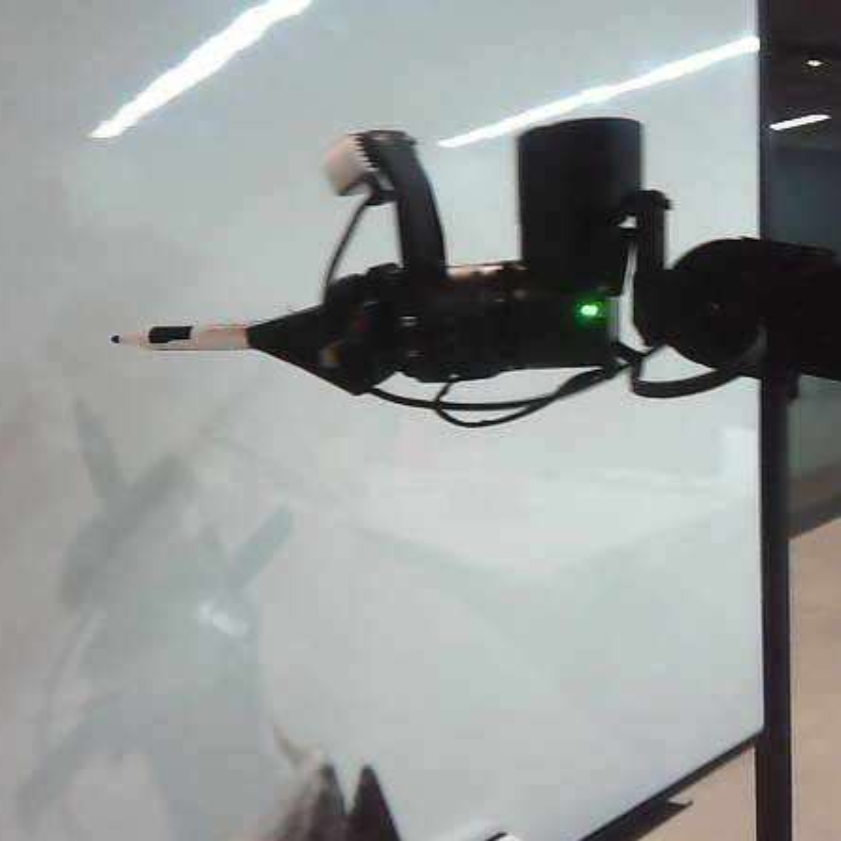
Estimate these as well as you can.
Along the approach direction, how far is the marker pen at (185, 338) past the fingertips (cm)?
About 40.2cm.
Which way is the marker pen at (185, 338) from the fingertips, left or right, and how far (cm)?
13.4cm to the left.
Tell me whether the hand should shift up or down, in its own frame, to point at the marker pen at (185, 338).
Down.
